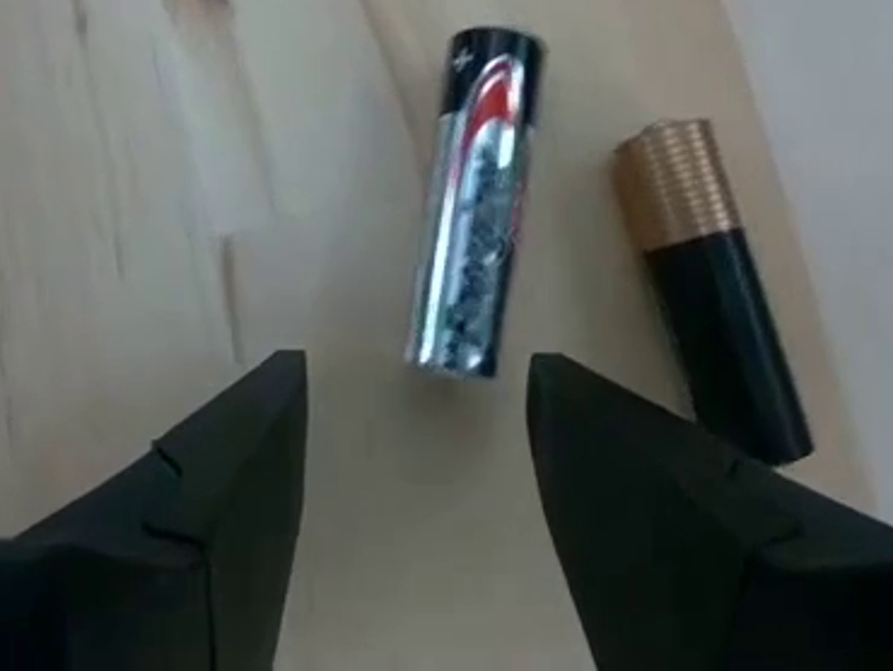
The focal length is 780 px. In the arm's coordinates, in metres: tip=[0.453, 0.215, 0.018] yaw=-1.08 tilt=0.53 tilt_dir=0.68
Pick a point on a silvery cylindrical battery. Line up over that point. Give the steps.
Silvery cylindrical battery: at (495, 54)
Going straight down, the gripper lands at: (418, 380)
Offset right in the image ≈ 0.013 m
Offset up in the image ≈ 0.045 m
Image right, in the arm's axes = (cos(yaw), sin(yaw)) = (cos(-1.08), sin(-1.08)) = (0.471, -0.882)
Image up, in the arm's axes = (-sin(yaw), cos(yaw)) = (0.882, 0.471)
Move = offset right × image right + offset up × image up = 0.013 × (0.471, -0.882) + 0.045 × (0.882, 0.471) = (0.046, 0.010) m
Target = tip + move = (0.453, 0.215) + (0.046, 0.010) = (0.499, 0.225) m
Length of the move = √(0.046² + 0.010²) = 0.047 m
Lined up before moving (within 0.02 m)? 0.047 ≥ 0.02, so no
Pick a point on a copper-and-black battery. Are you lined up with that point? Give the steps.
Copper-and-black battery: at (672, 184)
Going straight down, the gripper lands at: (418, 380)
Offset right in the image ≈ 0.037 m
Offset up in the image ≈ 0.027 m
Image right, in the arm's axes = (cos(yaw), sin(yaw)) = (cos(-1.08), sin(-1.08)) = (0.471, -0.882)
Image up, in the arm's axes = (-sin(yaw), cos(yaw)) = (0.882, 0.471)
Move = offset right × image right + offset up × image up = 0.037 × (0.471, -0.882) + 0.027 × (0.882, 0.471) = (0.041, -0.020) m
Target = tip + move = (0.453, 0.215) + (0.041, -0.020) = (0.494, 0.195) m
Length of the move = √(0.041² + (-0.020)²) = 0.046 m
Lined up (within 0.02 m)? 0.046 ≥ 0.02, so no
